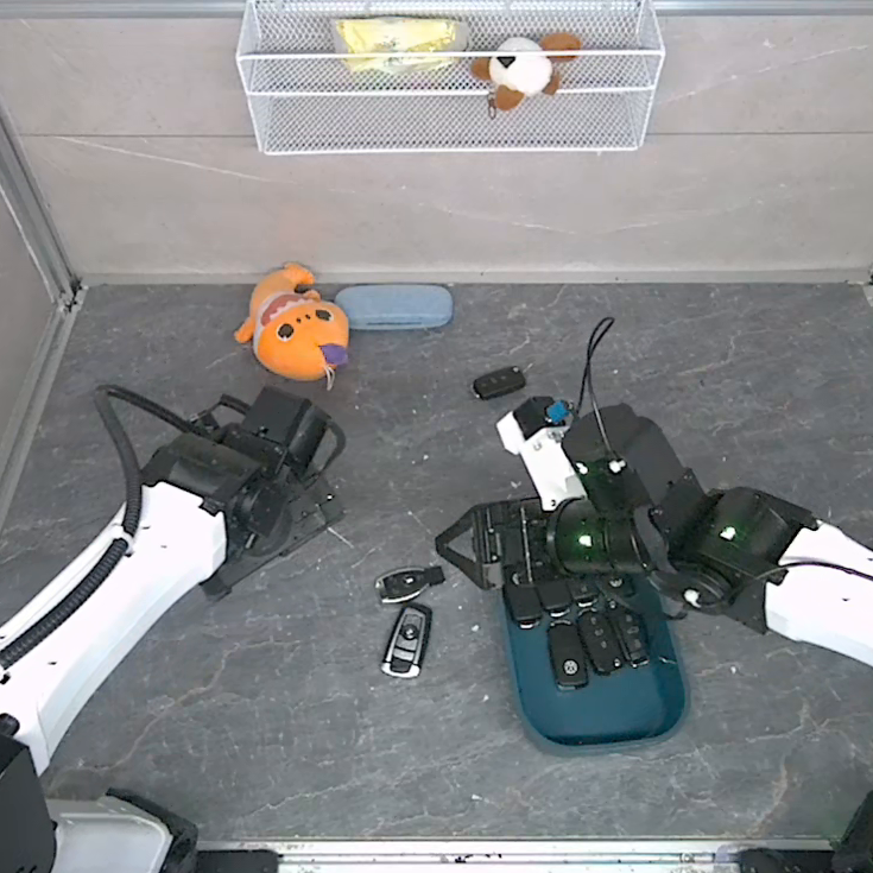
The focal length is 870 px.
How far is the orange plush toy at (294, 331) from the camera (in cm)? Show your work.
Edges: (265, 367), (324, 295)
True size ≈ 11.8 cm
Apparent size = √((324 − 265)² + (367 − 295)²) = 93 px
Distance = focal length × true size ÷ apparent size = 870 × 11.8 ÷ 93 = 110.4 cm
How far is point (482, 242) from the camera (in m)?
1.232
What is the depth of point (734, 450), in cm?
105.4
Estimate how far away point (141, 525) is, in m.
0.536
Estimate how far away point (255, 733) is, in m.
0.844
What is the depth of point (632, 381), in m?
1.121
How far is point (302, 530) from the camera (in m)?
0.757
